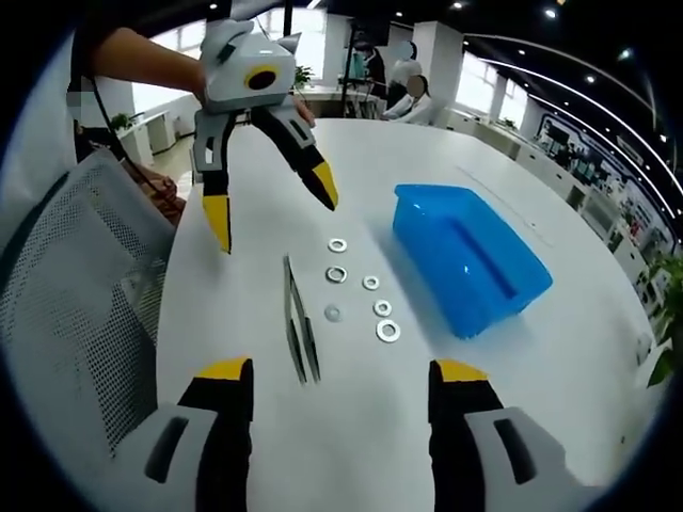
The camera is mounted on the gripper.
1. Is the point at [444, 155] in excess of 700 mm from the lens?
No
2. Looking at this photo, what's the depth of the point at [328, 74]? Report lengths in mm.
2826
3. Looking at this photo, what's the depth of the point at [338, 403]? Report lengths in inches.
5.0
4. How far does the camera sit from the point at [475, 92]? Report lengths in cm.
330.1
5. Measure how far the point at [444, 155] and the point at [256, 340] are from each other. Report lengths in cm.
61.4
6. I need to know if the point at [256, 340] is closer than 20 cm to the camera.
Yes
